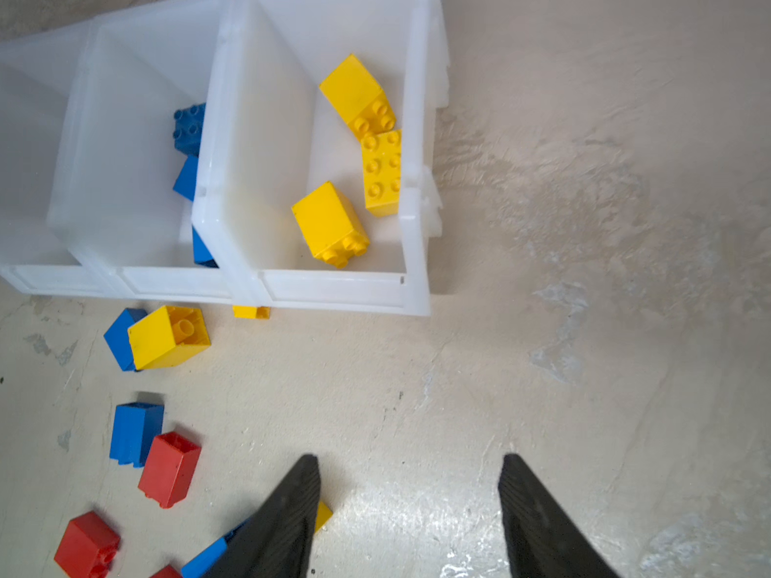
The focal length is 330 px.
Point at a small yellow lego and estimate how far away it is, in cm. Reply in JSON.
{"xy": [328, 221], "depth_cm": 21.4}
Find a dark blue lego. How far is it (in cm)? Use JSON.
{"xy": [138, 417], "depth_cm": 25.8}
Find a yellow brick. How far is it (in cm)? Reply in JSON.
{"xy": [351, 88], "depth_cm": 22.2}
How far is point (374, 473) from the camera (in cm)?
22.1
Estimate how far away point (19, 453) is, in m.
0.307
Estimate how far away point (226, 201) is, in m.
0.184
